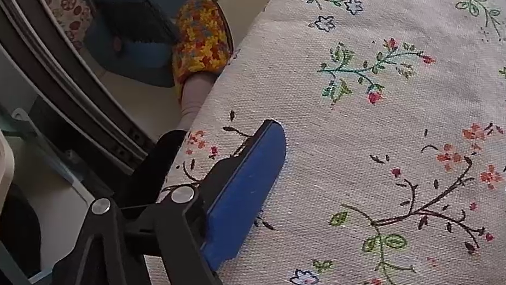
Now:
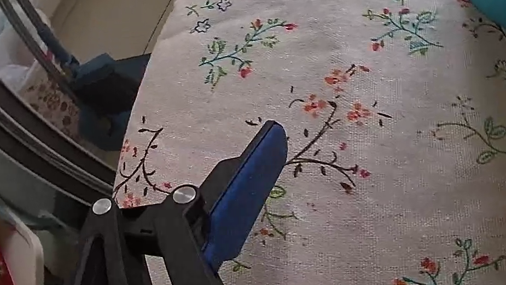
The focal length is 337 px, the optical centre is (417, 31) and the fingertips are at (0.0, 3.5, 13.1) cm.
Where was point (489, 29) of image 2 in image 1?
out of view
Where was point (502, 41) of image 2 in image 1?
out of view
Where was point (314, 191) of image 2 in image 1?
[437, 247]
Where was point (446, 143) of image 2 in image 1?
out of view
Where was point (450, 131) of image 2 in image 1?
out of view
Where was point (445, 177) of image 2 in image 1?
out of view
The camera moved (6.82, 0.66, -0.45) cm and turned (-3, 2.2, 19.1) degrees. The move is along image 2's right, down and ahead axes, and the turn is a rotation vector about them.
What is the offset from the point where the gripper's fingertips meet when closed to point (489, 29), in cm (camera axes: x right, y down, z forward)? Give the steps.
Match in image 1: out of view, so can't triangulate
Depth ~ 18.1 cm
Right of the camera = (x - centre x) * depth / focal length = (489 - 417) * 18.1 / 337 = 3.9 cm
Down from the camera = (y - centre y) * depth / focal length = (29 - 31) * 18.1 / 337 = -0.1 cm
Offset = (right, down, depth) - fingertips = (3.9, -0.1, 18.1) - (0.0, 3.5, 13.1) = (3.9, -3.6, 5.0) cm
Between the fingers? no
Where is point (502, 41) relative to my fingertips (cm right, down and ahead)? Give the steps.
Match in image 1: out of view, so can't triangulate
Depth ~ 17.6 cm
Right of the camera ~ 4.6 cm
Down from the camera ~ 0.6 cm
Offset = (right, down, depth) - fingertips = (4.6, 0.6, 17.6) - (0.0, 3.5, 13.1) = (4.6, -2.9, 4.5) cm
Between the fingers? no
